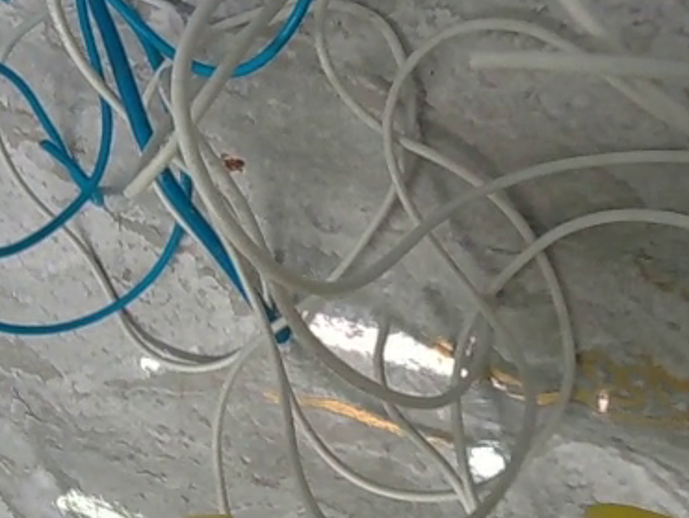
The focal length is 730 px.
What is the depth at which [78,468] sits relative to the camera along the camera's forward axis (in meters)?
0.186

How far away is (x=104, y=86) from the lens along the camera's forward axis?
0.493 feet

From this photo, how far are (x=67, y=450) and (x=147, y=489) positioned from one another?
0.026 metres

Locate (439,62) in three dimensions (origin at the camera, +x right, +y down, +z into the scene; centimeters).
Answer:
(1.6, -3.3, 12.3)

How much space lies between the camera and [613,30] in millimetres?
109

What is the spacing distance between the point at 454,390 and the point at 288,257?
0.136ft

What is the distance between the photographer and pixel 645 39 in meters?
0.107

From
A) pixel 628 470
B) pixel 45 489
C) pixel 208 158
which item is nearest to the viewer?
pixel 628 470

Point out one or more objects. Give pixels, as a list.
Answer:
- blue cable (104,67)
- whitish cable (543,247)

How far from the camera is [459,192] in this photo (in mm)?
125

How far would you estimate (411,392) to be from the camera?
137mm

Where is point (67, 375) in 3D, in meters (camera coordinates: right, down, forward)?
(-0.067, 0.029, 0.181)

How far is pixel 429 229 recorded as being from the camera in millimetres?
127

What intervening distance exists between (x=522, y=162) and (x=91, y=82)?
0.286 ft

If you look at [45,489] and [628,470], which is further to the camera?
[45,489]

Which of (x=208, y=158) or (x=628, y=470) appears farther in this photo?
(x=208, y=158)

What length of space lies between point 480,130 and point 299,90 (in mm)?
36

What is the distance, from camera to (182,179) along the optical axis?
15.0cm
